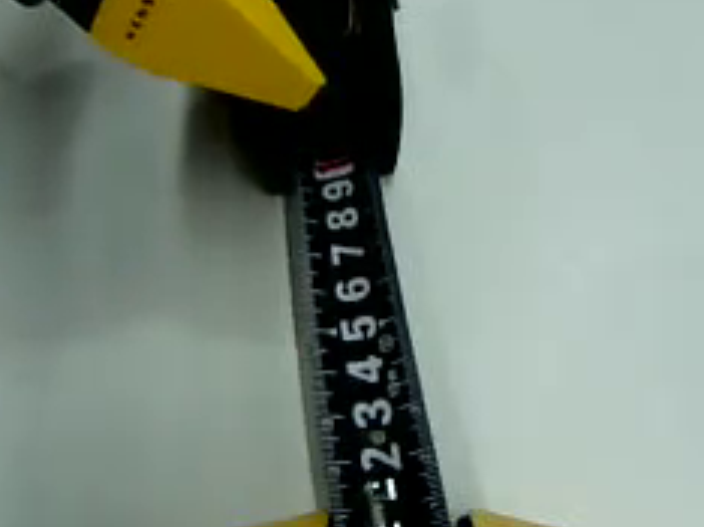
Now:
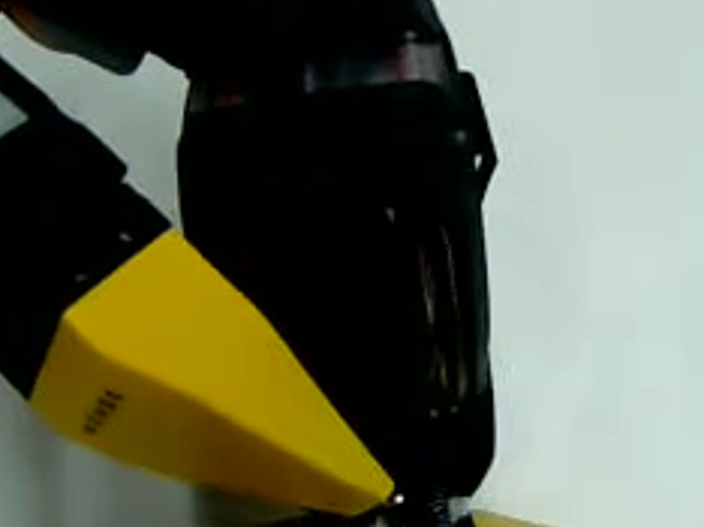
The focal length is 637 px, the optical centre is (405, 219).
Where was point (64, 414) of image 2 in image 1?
[115, 29]
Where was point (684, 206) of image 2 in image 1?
[568, 5]
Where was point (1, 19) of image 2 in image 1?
out of view
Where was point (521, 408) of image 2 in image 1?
[437, 126]
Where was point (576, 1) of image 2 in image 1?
out of view
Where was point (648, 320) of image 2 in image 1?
[536, 73]
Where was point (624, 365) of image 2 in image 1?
[517, 100]
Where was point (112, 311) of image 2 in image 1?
out of view
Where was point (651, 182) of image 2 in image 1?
out of view
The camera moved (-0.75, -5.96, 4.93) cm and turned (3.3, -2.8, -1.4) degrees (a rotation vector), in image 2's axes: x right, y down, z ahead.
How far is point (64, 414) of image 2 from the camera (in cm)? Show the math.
Same point in image 1: (115, 29)
Lens distortion: too large to triangulate
Estimated depth ≈ 7.0 cm
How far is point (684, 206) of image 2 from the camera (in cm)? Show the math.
Same point in image 1: (568, 5)
Lens distortion: too large to triangulate
Estimated depth ≈ 16.9 cm
